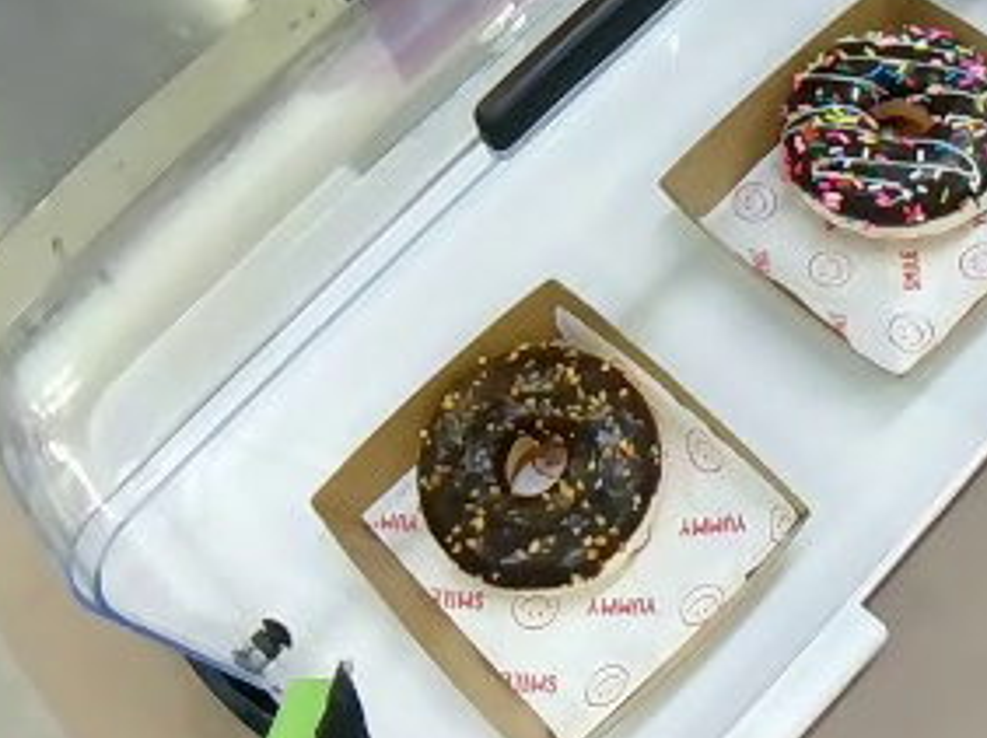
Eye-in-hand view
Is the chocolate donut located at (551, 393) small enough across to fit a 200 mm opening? yes
